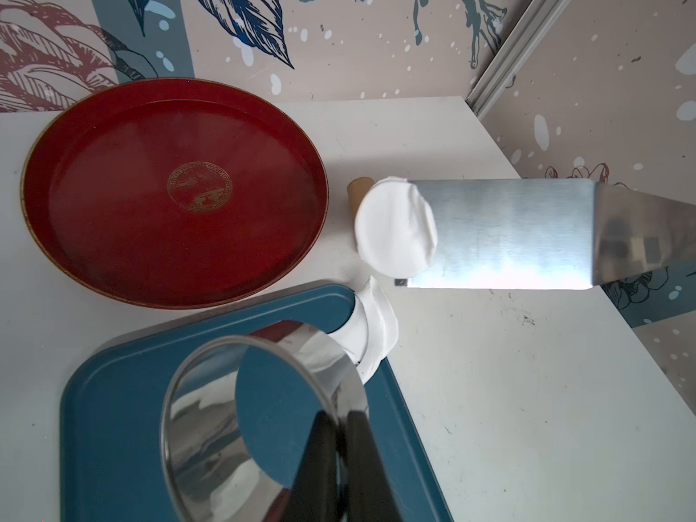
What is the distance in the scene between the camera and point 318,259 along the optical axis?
0.364 meters

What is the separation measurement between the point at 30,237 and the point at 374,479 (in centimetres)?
38.1

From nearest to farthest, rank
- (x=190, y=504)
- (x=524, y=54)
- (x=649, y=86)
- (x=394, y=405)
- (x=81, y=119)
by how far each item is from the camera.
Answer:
(x=190, y=504) → (x=394, y=405) → (x=81, y=119) → (x=649, y=86) → (x=524, y=54)

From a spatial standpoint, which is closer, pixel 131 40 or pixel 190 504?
pixel 190 504

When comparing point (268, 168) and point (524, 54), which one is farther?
point (524, 54)

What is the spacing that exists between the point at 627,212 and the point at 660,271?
0.442 metres

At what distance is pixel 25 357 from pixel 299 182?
305 mm

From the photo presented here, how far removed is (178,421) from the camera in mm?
113

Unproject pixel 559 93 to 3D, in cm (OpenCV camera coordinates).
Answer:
(38.7, -28.8, 54.3)

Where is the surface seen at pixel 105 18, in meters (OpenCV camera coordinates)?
(-0.261, -0.245, 0.315)

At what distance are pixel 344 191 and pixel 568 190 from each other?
10.85 inches

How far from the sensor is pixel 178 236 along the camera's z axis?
32.2cm

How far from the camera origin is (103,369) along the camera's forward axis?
0.826ft

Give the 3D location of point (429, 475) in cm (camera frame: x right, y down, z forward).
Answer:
(7.7, 18.8, 28.6)

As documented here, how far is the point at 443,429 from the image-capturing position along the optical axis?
320mm

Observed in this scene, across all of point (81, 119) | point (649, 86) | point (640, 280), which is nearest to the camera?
point (81, 119)

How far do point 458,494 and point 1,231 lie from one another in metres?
0.493

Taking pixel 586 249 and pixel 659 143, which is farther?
pixel 659 143

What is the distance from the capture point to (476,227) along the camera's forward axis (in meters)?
0.208

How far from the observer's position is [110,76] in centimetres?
35.4

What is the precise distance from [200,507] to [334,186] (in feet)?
1.194

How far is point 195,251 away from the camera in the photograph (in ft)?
1.052

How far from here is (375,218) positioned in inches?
8.34
